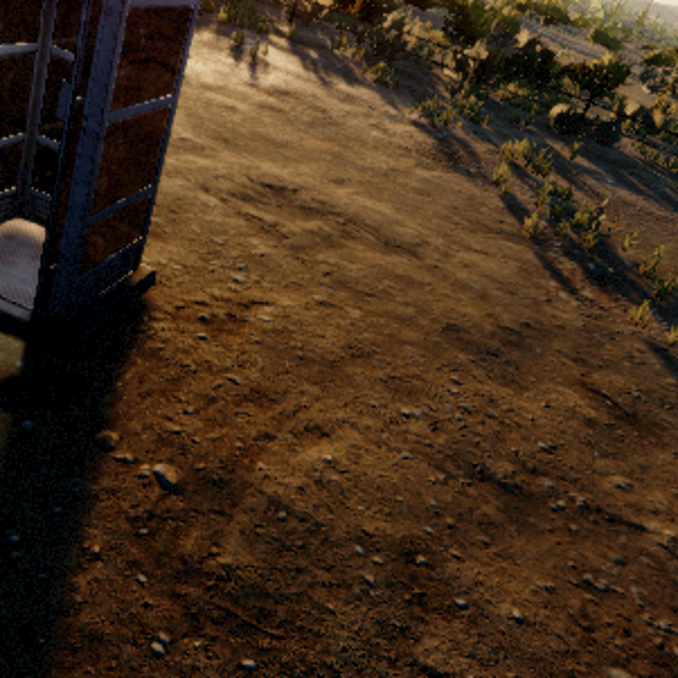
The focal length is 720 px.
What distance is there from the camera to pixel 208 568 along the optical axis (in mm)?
3249

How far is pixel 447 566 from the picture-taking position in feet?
12.4

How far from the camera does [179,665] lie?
9.37ft

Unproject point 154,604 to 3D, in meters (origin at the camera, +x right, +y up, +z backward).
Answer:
(-0.77, -1.08, -3.02)

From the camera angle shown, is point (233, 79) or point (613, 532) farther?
point (233, 79)

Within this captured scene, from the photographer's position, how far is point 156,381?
4223mm

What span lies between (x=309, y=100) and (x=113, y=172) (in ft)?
27.6

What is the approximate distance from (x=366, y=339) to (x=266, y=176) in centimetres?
316

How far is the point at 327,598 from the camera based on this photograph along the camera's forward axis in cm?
334

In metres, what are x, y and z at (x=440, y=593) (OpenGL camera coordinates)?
(0.48, -1.22, -3.62)

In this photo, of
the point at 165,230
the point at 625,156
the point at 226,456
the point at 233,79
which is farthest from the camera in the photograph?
the point at 625,156

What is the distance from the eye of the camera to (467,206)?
31.2 ft

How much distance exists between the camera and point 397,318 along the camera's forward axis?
19.7 ft

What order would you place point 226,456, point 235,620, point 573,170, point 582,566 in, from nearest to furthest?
point 235,620
point 226,456
point 582,566
point 573,170

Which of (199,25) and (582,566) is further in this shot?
(199,25)

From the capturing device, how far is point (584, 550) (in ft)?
14.2

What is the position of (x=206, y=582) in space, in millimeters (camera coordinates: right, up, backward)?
(-585, -1048, -3195)

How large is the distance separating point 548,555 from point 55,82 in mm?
4179

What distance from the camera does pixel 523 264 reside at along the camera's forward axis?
829 cm

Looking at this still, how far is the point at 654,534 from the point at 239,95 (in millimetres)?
8482

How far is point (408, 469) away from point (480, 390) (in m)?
1.35

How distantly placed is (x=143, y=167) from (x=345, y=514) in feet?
7.83

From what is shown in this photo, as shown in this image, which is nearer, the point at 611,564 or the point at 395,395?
the point at 611,564
